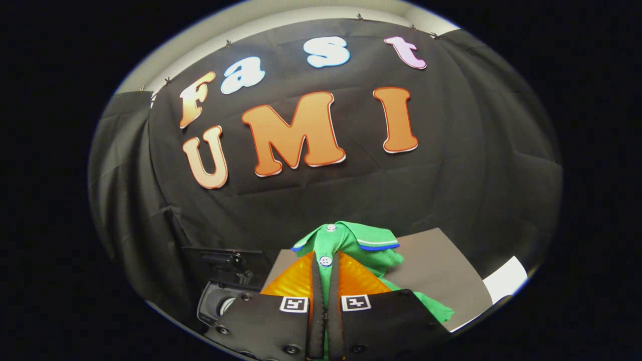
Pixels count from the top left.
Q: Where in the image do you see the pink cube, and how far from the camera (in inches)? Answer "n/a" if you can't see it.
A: n/a
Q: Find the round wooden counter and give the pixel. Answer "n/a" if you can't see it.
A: n/a
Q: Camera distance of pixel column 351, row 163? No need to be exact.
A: 24 in from the camera.
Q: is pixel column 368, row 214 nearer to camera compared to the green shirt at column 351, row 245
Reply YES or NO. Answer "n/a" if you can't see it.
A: NO.
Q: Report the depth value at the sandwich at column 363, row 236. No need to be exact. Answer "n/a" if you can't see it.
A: n/a
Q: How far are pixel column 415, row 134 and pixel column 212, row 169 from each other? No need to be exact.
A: About 37 in, straight-line.
